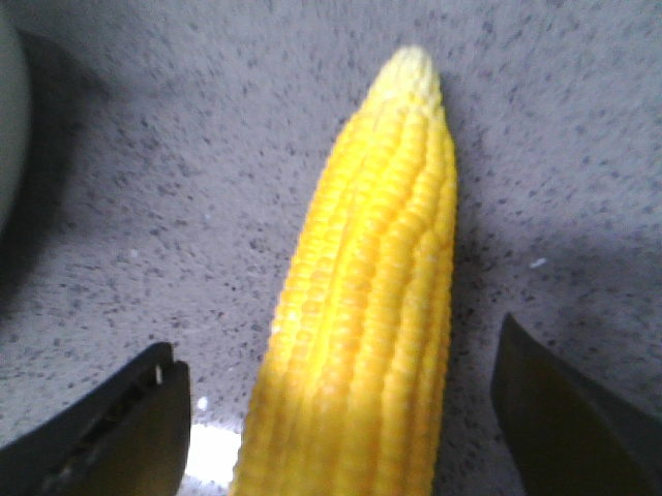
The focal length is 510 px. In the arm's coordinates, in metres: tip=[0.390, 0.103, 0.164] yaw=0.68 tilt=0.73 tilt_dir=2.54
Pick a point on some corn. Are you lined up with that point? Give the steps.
Corn: pixel (372, 290)
Where the gripper would land if it went straight down: (348, 377)
Gap right in the image ≈ 0.007 m
Gap up in the image ≈ 0.021 m
Image right, in the arm's axes = (cos(yaw), sin(yaw)) = (cos(0.68), sin(0.68)) = (0.778, 0.629)
Image up, in the arm's axes = (-sin(yaw), cos(yaw)) = (-0.629, 0.778)
Move = gap right · image right + gap up · image up = 0.007 · (0.778, 0.629) + 0.021 · (-0.629, 0.778) = (-0.008, 0.021) m
New position = tip + move = (0.390, 0.103) + (-0.008, 0.021) = (0.382, 0.124) m
Length of the move = √((-0.008)² + 0.021²) = 0.022 m
Lined up (within 0.02 m)? 0.022 ≥ 0.02, so no
